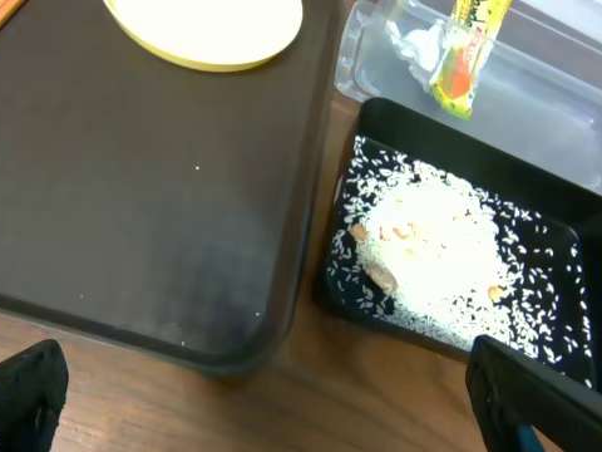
Depth aside, aligning with the yellow plate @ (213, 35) needs a move of 4.2 centimeters left and 7.3 centimeters up.
With respect to the gripper tips, the lateral displacement of the black tray @ (88, 195) is 11.8 centimeters left.
Depth-wise, along the approach, the black tray @ (88, 195) lies in front of the fingers by 18.9 centimeters.
